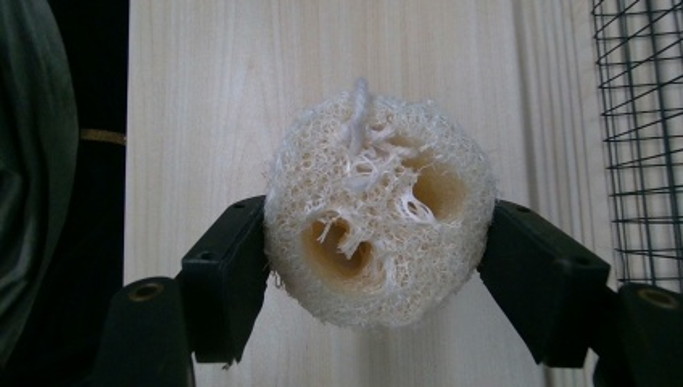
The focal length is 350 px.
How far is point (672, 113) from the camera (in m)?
0.170
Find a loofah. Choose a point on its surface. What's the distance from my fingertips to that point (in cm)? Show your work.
Where the fingertips would meet: at (368, 213), depth ~ 11.2 cm
Loofah: at (380, 197), depth ~ 8.2 cm
Ahead = object depth - fingertip depth = 8.2 - 11.2 = -3.0 cm
Right of the fingertips ~ 0.1 cm
Down from the fingertips ~ -0.6 cm
Distance = sqrt(ahead**2 + right**2 + down**2) = sqrt((-3.0)**2 + 0.1**2 + (-0.6)**2) = 3.1 cm
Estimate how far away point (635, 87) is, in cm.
17.3
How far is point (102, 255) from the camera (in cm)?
27.6
